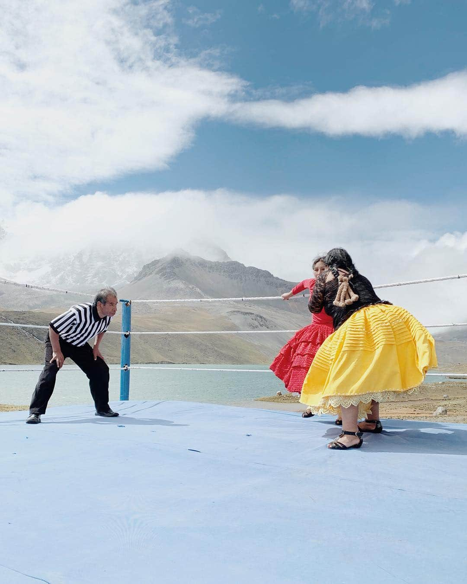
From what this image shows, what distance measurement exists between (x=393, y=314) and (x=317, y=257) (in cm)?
91

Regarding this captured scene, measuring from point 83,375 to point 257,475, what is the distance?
39995mm

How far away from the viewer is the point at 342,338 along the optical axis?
2.55 m

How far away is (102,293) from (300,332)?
1.49 metres

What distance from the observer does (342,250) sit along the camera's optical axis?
110 inches

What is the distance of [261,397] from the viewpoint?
20.7m

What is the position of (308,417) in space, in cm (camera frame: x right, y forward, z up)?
(57, 362, -94)

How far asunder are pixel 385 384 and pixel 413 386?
0.46ft

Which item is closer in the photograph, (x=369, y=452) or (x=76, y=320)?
(x=369, y=452)

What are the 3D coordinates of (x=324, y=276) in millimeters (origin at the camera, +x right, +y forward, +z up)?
(528, 2799, 89)

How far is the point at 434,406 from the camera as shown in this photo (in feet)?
44.5

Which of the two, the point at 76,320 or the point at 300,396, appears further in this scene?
the point at 76,320

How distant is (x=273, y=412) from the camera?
3854 mm

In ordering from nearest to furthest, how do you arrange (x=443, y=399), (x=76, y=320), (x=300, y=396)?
(x=300, y=396), (x=76, y=320), (x=443, y=399)

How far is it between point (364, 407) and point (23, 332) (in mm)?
80081

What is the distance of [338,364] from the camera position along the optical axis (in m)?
2.50

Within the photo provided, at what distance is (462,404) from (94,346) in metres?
14.0

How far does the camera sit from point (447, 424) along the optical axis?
11.0ft

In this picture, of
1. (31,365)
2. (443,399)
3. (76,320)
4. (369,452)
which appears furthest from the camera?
(31,365)

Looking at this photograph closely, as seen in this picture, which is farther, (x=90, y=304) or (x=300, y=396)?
(x=90, y=304)

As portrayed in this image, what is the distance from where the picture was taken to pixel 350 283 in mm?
2719

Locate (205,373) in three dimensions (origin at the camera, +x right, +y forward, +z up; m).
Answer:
(-3.06, 52.78, -8.96)

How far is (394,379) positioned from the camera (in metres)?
2.45
